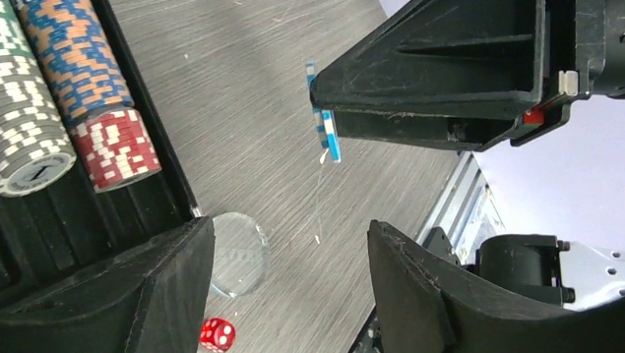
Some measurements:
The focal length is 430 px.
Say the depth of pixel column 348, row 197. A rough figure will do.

446 millimetres.

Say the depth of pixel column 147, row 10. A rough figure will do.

323 millimetres.

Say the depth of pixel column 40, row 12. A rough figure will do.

223 millimetres.

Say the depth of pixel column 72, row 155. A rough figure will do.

221 millimetres.

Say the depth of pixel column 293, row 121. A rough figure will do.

413 millimetres.

